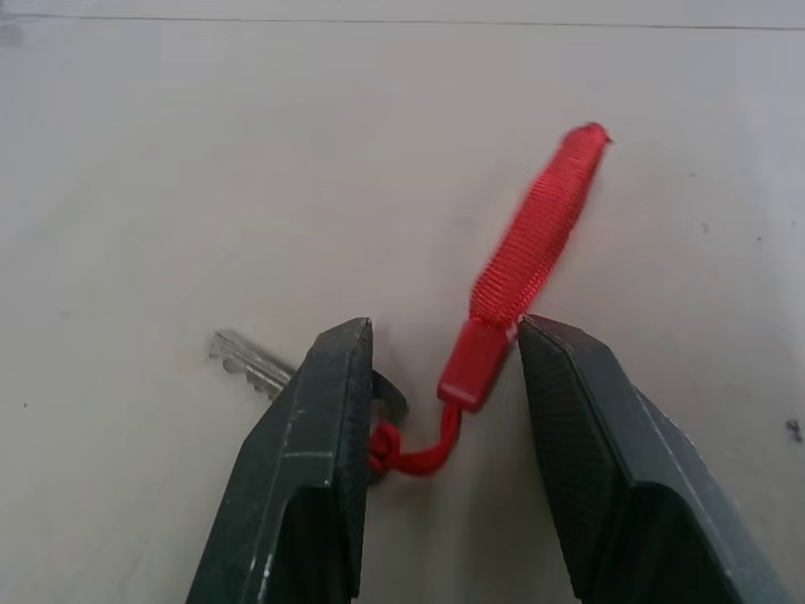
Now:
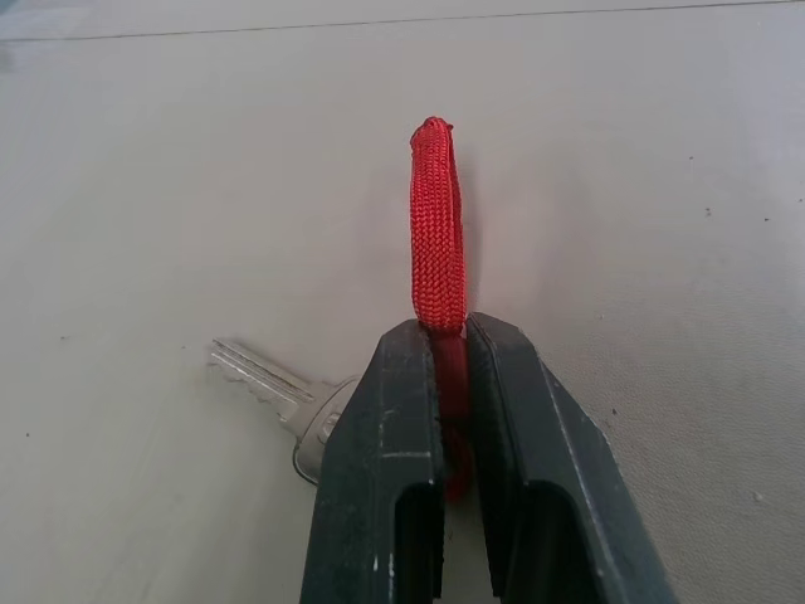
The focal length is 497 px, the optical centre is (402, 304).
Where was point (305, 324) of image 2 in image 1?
[313, 315]
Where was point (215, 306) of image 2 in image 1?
[223, 293]
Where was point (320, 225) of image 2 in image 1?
[332, 219]
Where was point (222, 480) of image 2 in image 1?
[223, 466]
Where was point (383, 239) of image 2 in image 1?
[395, 236]
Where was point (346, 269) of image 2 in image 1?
[357, 264]
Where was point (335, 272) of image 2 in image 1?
[345, 266]
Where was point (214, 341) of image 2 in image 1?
[220, 328]
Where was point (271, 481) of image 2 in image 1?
hidden
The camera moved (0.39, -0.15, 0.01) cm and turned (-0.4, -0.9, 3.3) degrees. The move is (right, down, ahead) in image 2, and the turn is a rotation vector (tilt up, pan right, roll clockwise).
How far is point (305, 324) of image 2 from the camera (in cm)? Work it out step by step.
Same point in image 1: (313, 315)
Lens distortion: small
Without the rotation = (313, 315) rotated by (0.4, 0.9, -3.3) degrees = (322, 316)
Disparity in x = 322 − 305 = 17 px
Pixels from centre = 322 − 402 = -80 px
Depth = (focal length × move right − pixels from centre × move ahead) ÷ disparity = (497 × 0.39 − (-80) × 0.01) ÷ 17 = (193.83 − (-0.8)) ÷ 17 = 194.63 ÷ 17 = 11.4 cm
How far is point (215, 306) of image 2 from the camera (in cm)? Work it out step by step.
Same point in image 1: (223, 293)
Lens distortion: small
Without the rotation = (223, 293) rotated by (0.4, 0.9, -3.3) degrees = (231, 300)
Disparity in x = 231 − 215 = 16 px
Pixels from centre = 231 − 402 = -171 px
Depth = (focal length × move right − pixels from centre × move ahead) ÷ disparity = (497 × 0.39 − (-171) × 0.01) ÷ 16 = (193.83 − (-1.71)) ÷ 16 = 195.54 ÷ 16 = 12.2 cm
